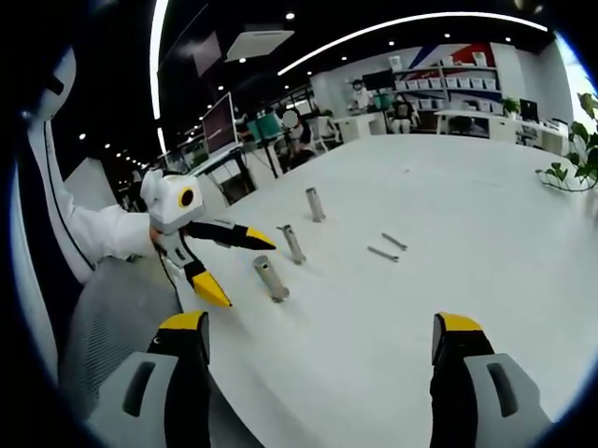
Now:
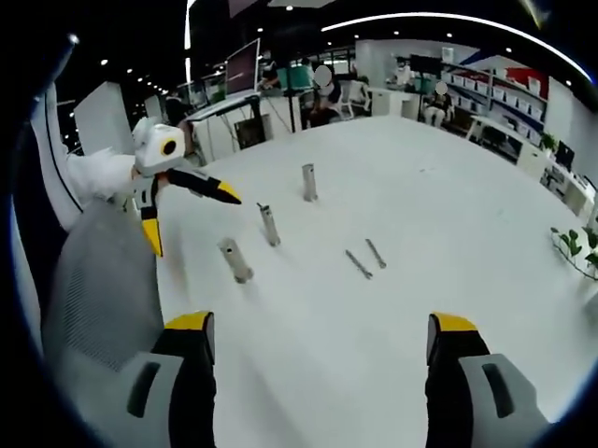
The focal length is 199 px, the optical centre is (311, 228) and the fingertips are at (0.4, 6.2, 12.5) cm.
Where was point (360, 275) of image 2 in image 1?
[387, 262]
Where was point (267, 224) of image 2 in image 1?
[291, 243]
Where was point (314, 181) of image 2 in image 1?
[319, 202]
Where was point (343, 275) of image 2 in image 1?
[372, 267]
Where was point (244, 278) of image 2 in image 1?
[281, 297]
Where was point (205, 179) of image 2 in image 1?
[230, 228]
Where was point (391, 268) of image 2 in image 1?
[411, 248]
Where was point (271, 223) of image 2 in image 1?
[294, 241]
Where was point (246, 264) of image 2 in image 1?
[281, 283]
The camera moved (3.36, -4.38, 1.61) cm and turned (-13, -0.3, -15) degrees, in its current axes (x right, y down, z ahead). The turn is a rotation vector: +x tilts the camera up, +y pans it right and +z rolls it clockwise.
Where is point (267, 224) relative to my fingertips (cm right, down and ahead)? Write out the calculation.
Same point in image 1: (291, 243)
Lens distortion: small
Without the rotation = (291, 243) rotated by (13, 0.3, 15) degrees = (295, 192)
Parallax in y = 192 - 224 = -32 px
Pixels from centre = 192 - 228 = -36 px
Depth = (focal length * move down - pixels from centre * move ahead) / parallax = (199 * (-4.38) - (-36) * 1.61) / (-32) = (-871.62 - (-57.96)) / (-32) = -813.66 / (-32) = 25.4 cm
Right of the camera = (x - centre x) * depth / focal length = (267 - 311) * 25.4 / 199 = -5.6 cm
Down from the camera = (y - centre y) * depth / focal length = (224 - 228) * 25.4 / 199 = -0.5 cm
Offset = (right, down, depth) - fingertips = (-5.6, -0.5, 25.4) - (0.4, 6.2, 12.5) = (-6.0, -6.7, 12.9) cm
Is that point where the fingertips would close? no
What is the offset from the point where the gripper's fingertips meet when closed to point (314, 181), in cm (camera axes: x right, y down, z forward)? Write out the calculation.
Same point in image 1: (319, 202)
Lens distortion: small
Without the rotation = (319, 202) rotated by (13, 0.3, 15) degrees = (333, 158)
Parallax in y = 158 - 181 = -23 px
Pixels from centre = 158 - 228 = -70 px
Depth = (focal length * move down - pixels from centre * move ahead) / parallax = (199 * (-4.38) - (-70) * 1.61) / (-23) = (-871.62 - (-112.7)) / (-23) = -758.92 / (-23) = 33.0 cm
Right of the camera = (x - centre x) * depth / focal length = (314 - 311) * 33.0 / 199 = 0.5 cm
Down from the camera = (y - centre y) * depth / focal length = (181 - 228) * 33.0 / 199 = -7.8 cm
Offset = (right, down, depth) - fingertips = (0.5, -7.8, 33.0) - (0.4, 6.2, 12.5) = (0.1, -14.0, 20.5) cm
Is that point where the fingertips would close? no
